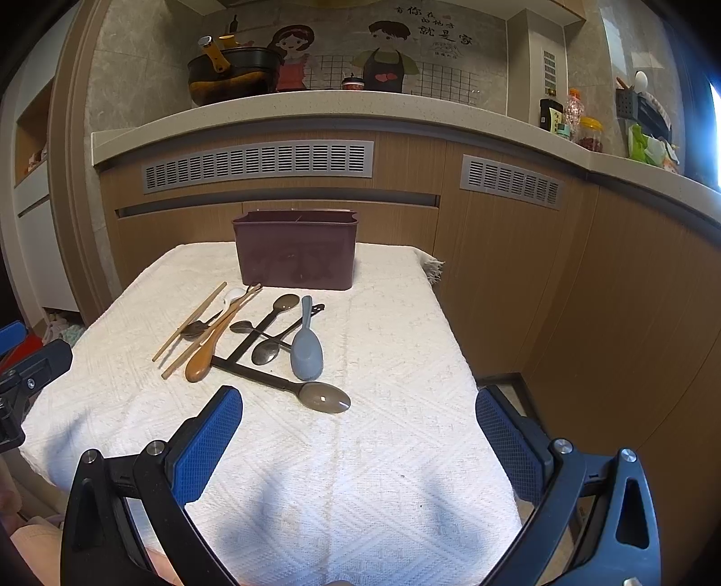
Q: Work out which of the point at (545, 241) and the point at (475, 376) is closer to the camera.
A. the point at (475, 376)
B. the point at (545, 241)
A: B
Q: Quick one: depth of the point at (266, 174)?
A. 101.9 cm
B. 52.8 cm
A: B
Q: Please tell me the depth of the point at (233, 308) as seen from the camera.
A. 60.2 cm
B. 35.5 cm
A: B
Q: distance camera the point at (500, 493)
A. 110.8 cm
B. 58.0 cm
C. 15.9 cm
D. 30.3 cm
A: C
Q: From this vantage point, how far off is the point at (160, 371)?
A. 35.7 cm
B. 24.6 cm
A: B
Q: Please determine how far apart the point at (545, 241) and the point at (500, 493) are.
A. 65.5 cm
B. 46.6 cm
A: A
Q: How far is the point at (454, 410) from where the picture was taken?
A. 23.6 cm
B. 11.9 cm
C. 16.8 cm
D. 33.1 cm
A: A
